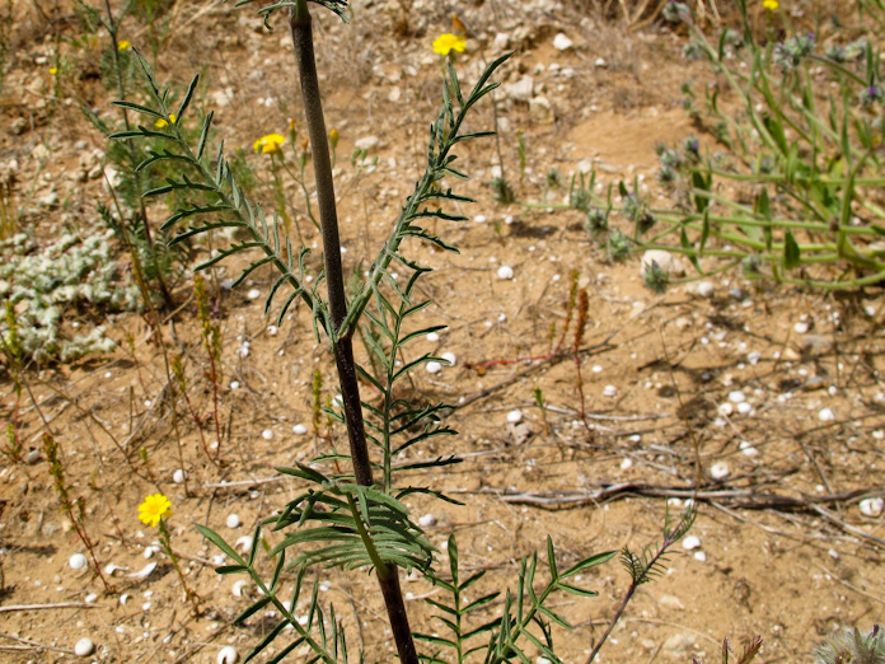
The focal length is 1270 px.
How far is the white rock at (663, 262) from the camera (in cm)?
99.8
